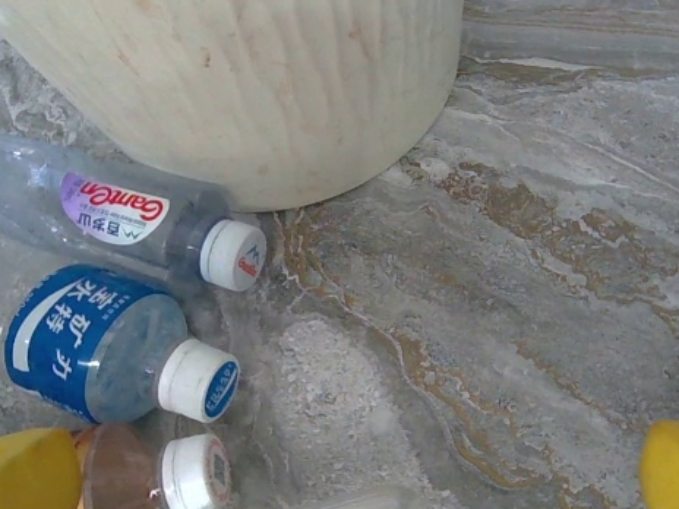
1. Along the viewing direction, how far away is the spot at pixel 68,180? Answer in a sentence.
The camera is 278 millimetres from the spot at pixel 68,180.
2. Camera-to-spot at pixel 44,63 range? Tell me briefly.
Approximately 219 millimetres.
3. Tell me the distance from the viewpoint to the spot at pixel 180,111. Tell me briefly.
Maybe 230 millimetres.
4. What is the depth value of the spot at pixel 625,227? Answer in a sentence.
I'd estimate 273 millimetres.
